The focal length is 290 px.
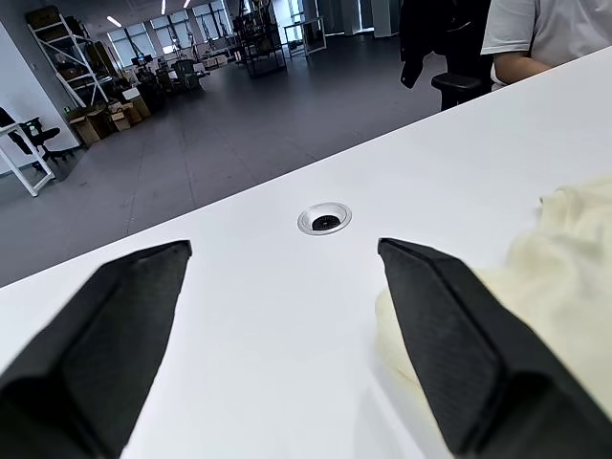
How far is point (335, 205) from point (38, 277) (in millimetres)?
413

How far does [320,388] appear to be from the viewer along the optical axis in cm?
19.1

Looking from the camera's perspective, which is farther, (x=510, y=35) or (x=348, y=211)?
(x=510, y=35)

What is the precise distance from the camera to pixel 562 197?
0.28 m

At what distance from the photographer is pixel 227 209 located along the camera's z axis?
0.43 m

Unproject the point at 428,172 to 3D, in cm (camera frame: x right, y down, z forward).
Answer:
(16.5, -9.3, 38.6)

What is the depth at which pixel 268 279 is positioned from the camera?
0.957 feet

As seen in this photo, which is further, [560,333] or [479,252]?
[479,252]

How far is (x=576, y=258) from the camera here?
223 millimetres

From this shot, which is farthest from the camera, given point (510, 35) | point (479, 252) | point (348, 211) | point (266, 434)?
point (510, 35)

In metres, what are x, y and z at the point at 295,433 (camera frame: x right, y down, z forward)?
(-0.006, 0.114, 0.173)

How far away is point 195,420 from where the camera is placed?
0.636 ft

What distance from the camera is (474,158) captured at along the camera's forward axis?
0.39 meters

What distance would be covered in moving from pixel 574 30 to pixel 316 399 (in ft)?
3.59

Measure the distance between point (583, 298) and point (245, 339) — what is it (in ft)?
0.81

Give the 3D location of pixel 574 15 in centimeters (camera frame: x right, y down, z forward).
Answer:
(69.2, -58.2, 71.6)

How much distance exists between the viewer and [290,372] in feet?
0.67

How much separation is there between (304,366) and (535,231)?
0.765 ft

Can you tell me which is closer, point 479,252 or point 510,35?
point 479,252

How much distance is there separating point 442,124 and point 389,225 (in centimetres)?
29.3

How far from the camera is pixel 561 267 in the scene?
0.722 feet

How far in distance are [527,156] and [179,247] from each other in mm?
436

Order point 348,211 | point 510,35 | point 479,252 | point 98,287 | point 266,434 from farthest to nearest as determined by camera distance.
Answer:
point 510,35 → point 348,211 → point 479,252 → point 266,434 → point 98,287
